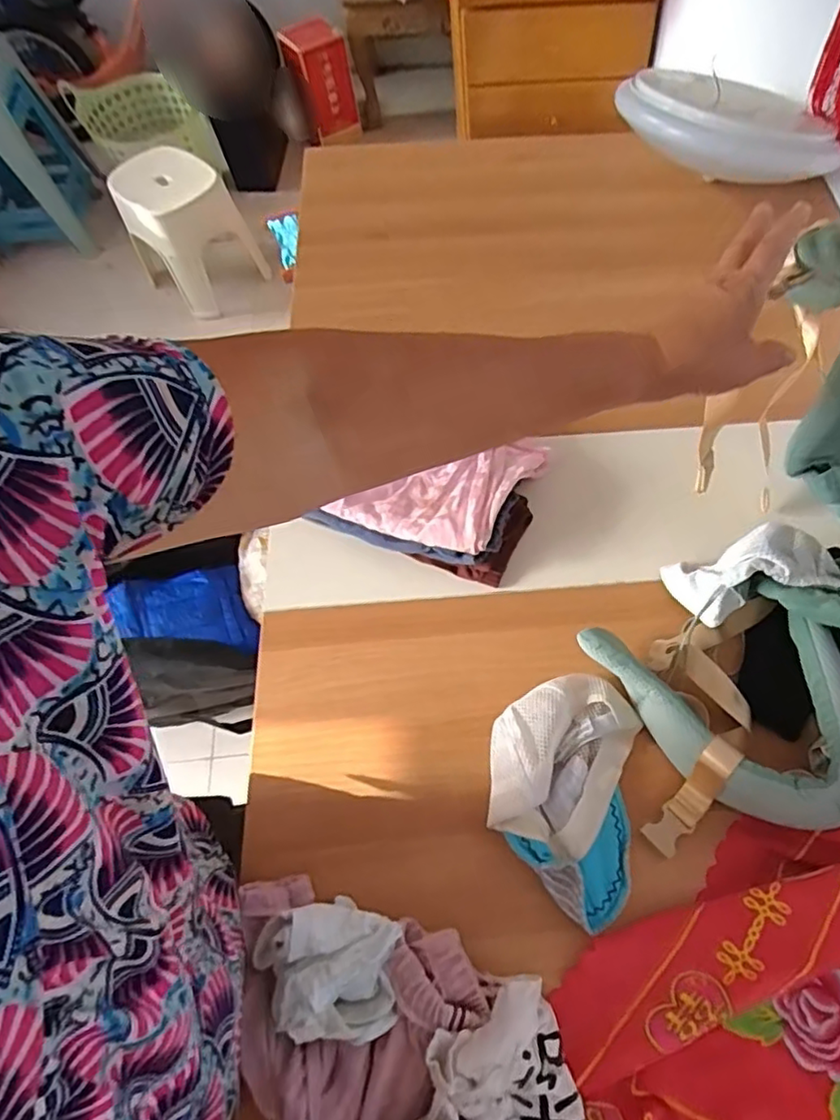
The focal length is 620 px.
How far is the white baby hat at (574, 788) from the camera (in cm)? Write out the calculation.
Endpoints: (602, 678), (585, 932)
Actual span ≈ 22.5 cm
Span in the image = √((602 − 585)² + (932 − 678)²) = 255 px
Depth = focal length × actual span ÷ span in the image = 620 × 22.5 ÷ 255 = 54.7 cm
